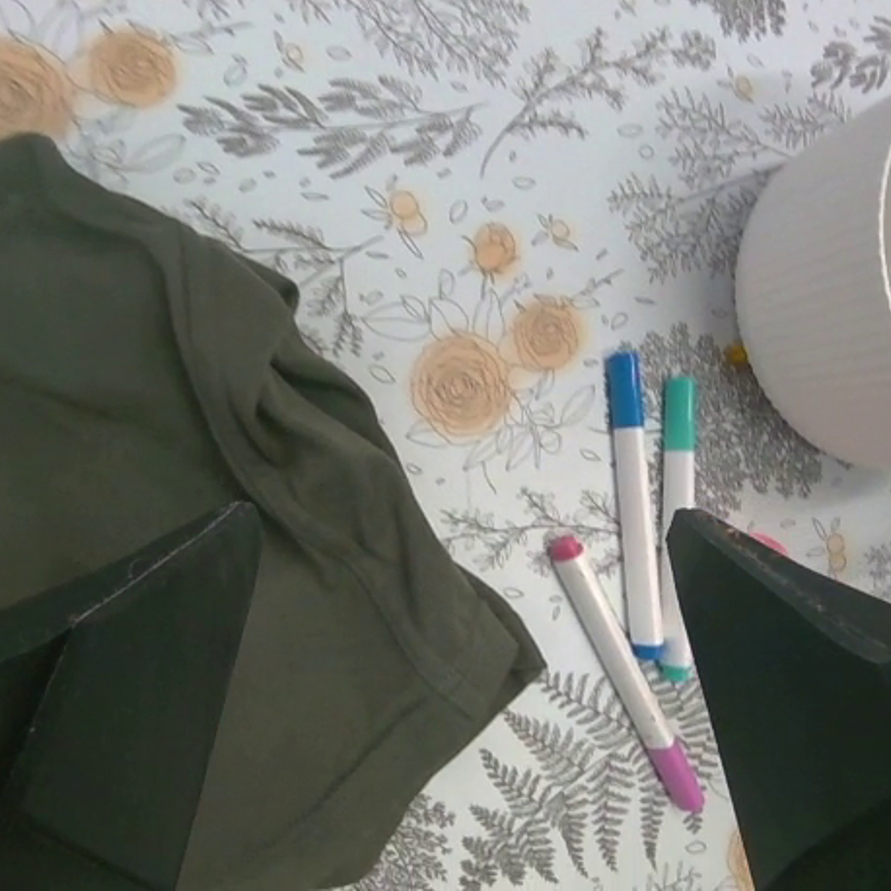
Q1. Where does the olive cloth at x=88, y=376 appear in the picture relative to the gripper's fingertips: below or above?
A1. above

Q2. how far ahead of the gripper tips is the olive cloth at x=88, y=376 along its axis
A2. 74 millimeters

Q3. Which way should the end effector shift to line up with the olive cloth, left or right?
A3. left

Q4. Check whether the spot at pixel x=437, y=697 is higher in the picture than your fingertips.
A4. no

